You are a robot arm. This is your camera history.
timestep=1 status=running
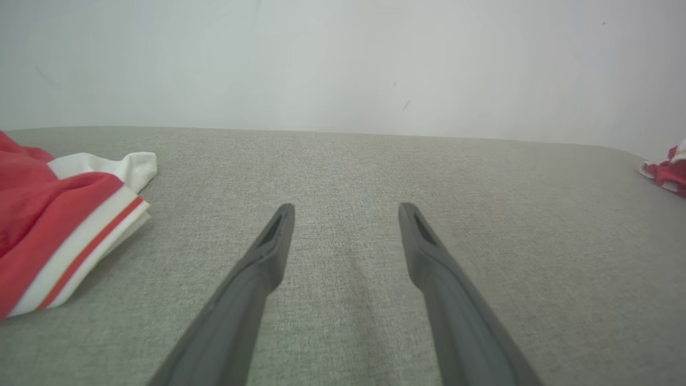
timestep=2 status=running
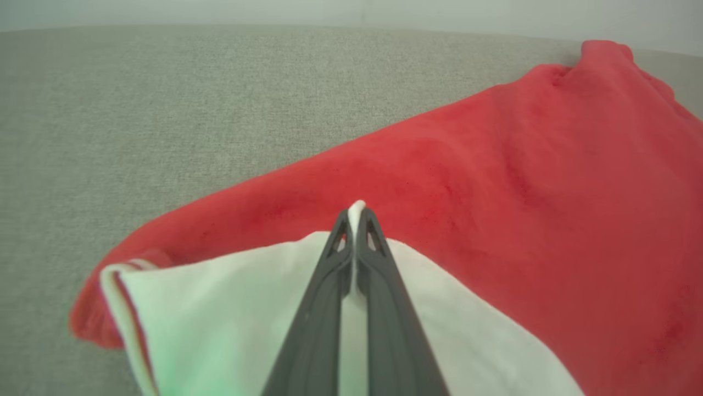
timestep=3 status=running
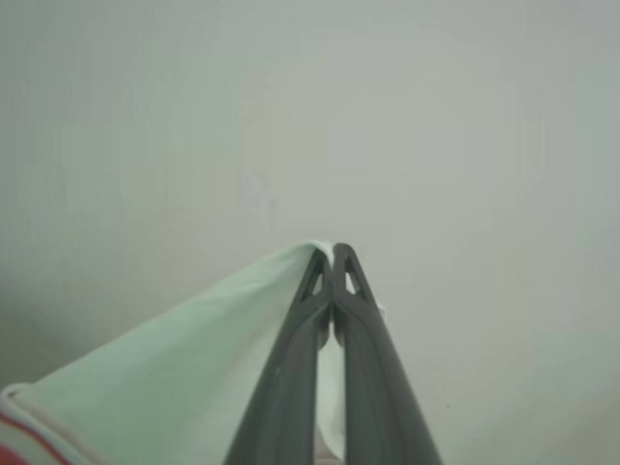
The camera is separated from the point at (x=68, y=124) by 0.373m.
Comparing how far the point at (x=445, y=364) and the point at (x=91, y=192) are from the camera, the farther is the point at (x=445, y=364).
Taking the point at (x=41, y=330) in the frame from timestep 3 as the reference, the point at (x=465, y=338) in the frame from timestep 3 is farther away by 0.175m.
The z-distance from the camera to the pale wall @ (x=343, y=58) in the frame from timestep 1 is 0.432m.
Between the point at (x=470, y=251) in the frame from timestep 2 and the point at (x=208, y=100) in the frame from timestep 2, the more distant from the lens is the point at (x=208, y=100) in the frame from timestep 2.
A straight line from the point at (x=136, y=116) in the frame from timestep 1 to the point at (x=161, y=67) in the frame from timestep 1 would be 0.094m long.
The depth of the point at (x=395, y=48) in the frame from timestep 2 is 0.226m.
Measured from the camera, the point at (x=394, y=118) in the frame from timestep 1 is 0.512m away.
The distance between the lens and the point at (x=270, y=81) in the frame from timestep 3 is 0.416m.
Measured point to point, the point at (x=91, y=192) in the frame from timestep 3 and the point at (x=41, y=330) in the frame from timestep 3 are 0.204m apart.
